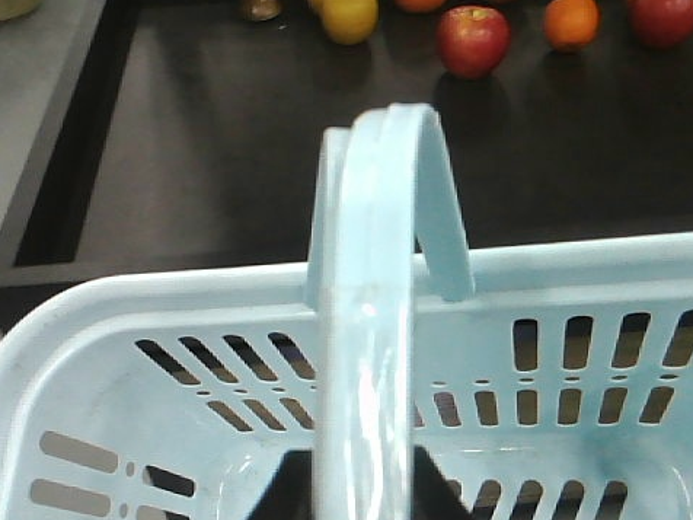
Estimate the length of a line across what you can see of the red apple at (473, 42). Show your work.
Physical span ≈ 9.0 cm
Edges: (438, 42), (508, 42)
Apparent span = 508 - 438 = 70 px
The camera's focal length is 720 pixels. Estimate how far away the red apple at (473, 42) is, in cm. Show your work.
Depth = focal length * physical span / apparent span = 720 * 9.0 / 70 = 92.6 cm
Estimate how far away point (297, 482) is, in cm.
10.0
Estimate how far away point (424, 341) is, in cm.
25.0
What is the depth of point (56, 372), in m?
0.244
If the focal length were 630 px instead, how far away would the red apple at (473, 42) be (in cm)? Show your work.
Depth = focal length * physical span / apparent span = 630 * 9.0 / 70 = 81.0 cm
